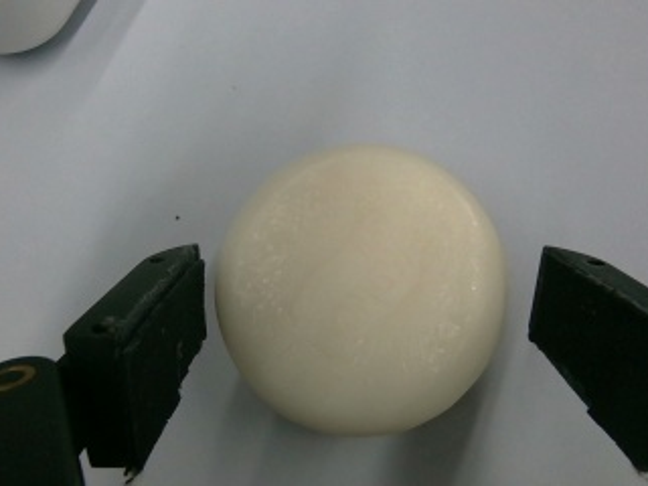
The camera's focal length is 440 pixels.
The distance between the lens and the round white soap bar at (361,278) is 3.7 inches.
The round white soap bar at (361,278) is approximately 2.5 inches in width.
